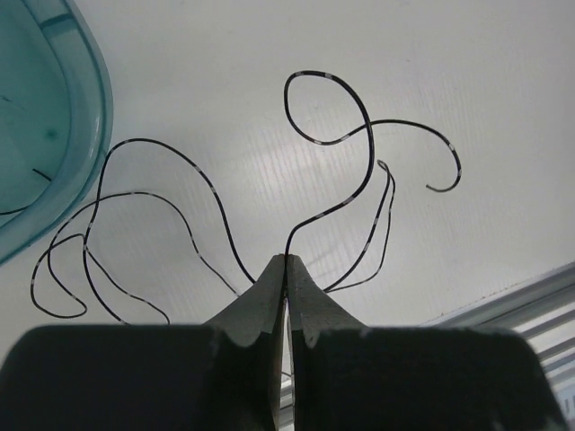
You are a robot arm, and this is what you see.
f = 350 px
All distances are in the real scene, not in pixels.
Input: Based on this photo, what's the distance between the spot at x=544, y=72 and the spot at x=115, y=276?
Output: 400 mm
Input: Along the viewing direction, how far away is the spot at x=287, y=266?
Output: 128 mm
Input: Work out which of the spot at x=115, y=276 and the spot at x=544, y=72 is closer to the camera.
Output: the spot at x=115, y=276
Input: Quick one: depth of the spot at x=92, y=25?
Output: 239 mm
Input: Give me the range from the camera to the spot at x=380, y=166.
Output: 289 mm
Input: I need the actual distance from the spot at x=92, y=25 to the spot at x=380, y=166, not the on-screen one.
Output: 233 mm
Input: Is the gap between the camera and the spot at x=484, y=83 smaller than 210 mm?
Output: nope
